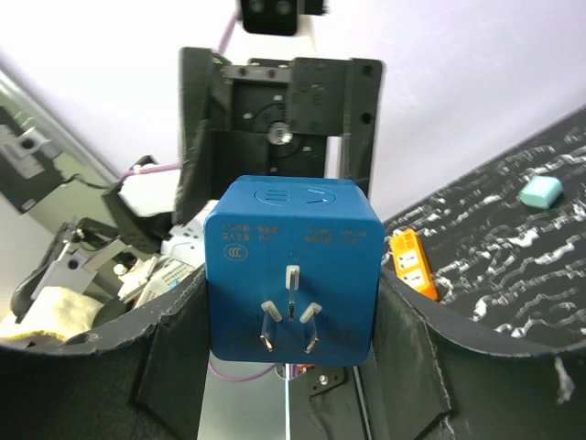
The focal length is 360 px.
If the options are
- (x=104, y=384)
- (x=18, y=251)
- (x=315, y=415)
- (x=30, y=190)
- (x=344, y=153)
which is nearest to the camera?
(x=104, y=384)

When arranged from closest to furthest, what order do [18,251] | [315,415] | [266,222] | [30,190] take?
[266,222], [315,415], [30,190], [18,251]

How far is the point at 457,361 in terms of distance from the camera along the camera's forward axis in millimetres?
63

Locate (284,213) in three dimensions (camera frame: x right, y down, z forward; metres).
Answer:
(-0.004, -0.004, 0.119)

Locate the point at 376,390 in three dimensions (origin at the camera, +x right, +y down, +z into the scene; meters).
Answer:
(0.118, 0.244, 0.525)

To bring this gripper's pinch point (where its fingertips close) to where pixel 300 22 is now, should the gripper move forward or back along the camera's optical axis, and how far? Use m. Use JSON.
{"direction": "forward", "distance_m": 0.092}

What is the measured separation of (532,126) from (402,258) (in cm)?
41.3

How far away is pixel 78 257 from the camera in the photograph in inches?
34.21

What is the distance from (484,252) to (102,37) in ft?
2.565

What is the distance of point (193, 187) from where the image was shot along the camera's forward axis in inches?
7.77

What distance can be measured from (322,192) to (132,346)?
0.092 meters

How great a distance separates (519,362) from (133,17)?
789mm

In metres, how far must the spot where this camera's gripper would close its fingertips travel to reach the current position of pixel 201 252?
0.412

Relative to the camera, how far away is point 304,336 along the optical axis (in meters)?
0.127

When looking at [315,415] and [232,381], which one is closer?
[315,415]

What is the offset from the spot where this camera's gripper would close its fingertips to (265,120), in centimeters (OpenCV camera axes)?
(-2.0, -9.2, 10.2)

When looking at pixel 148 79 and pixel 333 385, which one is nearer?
pixel 333 385

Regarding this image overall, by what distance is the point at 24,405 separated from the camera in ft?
0.157

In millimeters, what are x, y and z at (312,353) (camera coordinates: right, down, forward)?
(6, 47, 131)

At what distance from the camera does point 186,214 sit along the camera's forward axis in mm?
188

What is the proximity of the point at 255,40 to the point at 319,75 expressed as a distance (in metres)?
0.507

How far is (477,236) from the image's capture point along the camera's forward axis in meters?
0.616

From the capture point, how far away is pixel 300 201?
5.18 inches

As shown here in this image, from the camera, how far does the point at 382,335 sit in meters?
0.118

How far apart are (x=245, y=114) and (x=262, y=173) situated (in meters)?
0.044

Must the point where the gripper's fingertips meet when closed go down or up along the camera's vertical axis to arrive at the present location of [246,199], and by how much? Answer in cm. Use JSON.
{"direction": "up", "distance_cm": 2.8}
